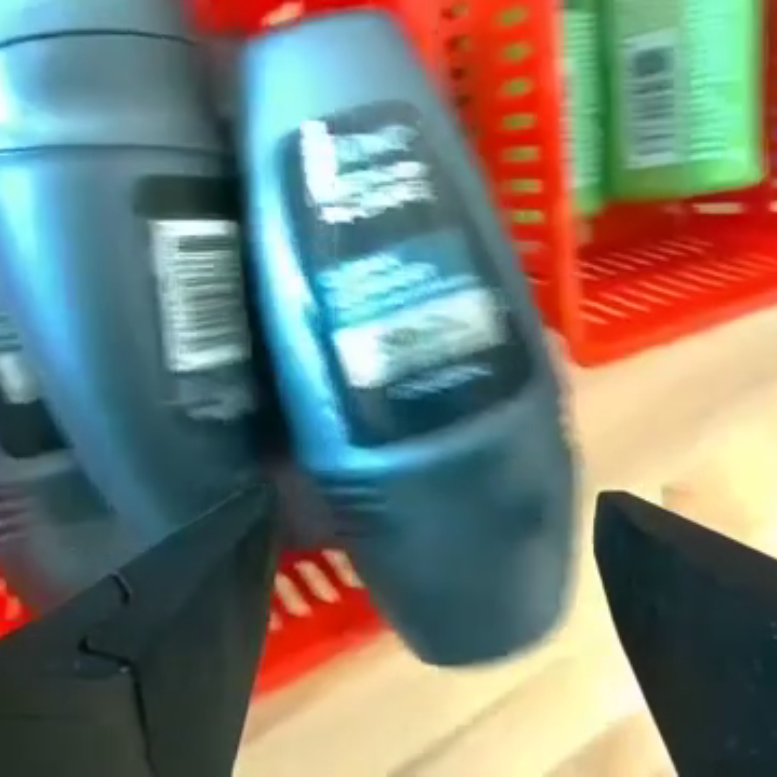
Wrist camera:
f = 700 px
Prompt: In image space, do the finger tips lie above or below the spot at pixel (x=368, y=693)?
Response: above

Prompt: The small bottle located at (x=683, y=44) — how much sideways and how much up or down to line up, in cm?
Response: right by 7.2cm, up by 8.0cm

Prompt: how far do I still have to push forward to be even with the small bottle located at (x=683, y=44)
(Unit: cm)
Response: 11.1cm

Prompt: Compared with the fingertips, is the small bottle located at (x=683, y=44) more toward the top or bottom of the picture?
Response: top

